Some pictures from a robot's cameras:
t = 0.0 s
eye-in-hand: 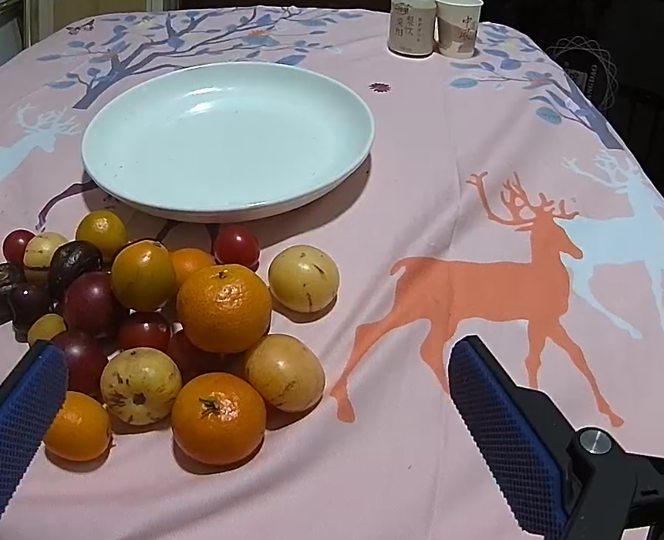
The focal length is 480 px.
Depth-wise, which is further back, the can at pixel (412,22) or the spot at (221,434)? The can at pixel (412,22).
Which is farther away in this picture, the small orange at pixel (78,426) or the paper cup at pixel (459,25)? The paper cup.
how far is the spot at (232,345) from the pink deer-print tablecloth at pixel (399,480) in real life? 4 in.
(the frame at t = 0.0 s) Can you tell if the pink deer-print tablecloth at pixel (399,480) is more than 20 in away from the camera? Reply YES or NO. NO.
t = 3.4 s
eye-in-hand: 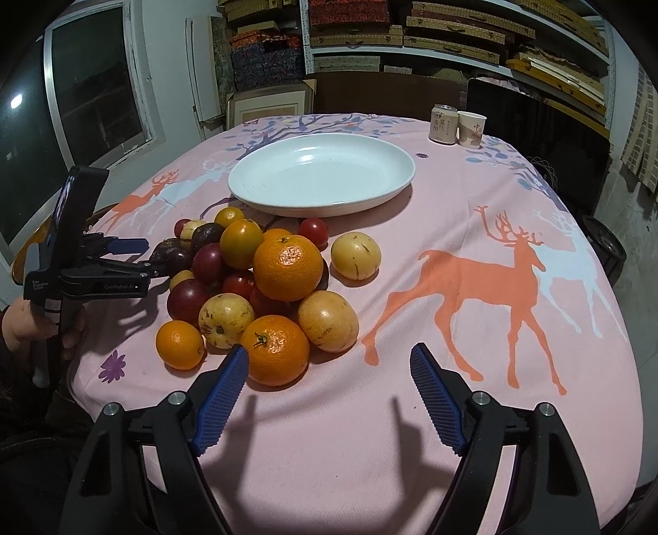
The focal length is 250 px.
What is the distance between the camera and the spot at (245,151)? 19 in.
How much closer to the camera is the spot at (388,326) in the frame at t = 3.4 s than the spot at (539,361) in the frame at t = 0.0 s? 4 in.
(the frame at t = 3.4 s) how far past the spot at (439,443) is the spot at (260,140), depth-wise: 16 in.
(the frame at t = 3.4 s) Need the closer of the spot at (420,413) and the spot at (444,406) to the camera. The spot at (444,406).
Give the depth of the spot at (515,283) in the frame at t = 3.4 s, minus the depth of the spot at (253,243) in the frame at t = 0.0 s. -4 in.
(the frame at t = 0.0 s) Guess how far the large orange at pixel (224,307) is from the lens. 8 in.
